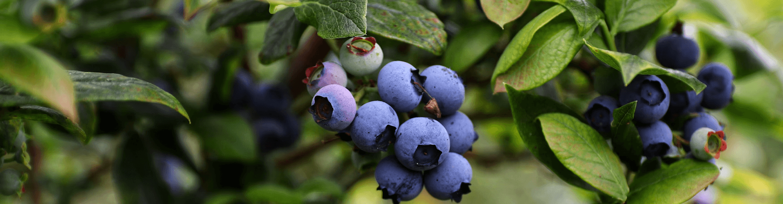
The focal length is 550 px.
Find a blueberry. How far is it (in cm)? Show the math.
Location: (421, 143)
Edge pixels: (397, 155), (447, 132)
Apparent size = √((447 − 397)² + (155 − 132)²) = 55 px
True size ≈ 1.5 cm
Distance = focal length × true size / apparent size = 550 × 1.5 / 55 = 15.0 cm
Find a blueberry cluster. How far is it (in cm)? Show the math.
Location: (670, 113)
Edge pixels: (584, 114), (730, 100)
Apparent size = √((730 − 584)² + (114 − 100)²) = 147 px
True size ≈ 4.7 cm
Distance = focal length × true size / apparent size = 550 × 4.7 / 147 = 17.6 cm
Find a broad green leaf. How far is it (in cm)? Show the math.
Location: (646, 67)
Edge pixels: (585, 44), (705, 86)
Apparent size = √((705 − 585)² + (86 − 44)²) = 127 px
True size ≈ 3.4 cm
Distance = focal length × true size / apparent size = 550 × 3.4 / 127 = 14.7 cm
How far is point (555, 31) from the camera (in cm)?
16.8
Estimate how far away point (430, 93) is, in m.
0.16
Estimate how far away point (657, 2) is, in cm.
17.9
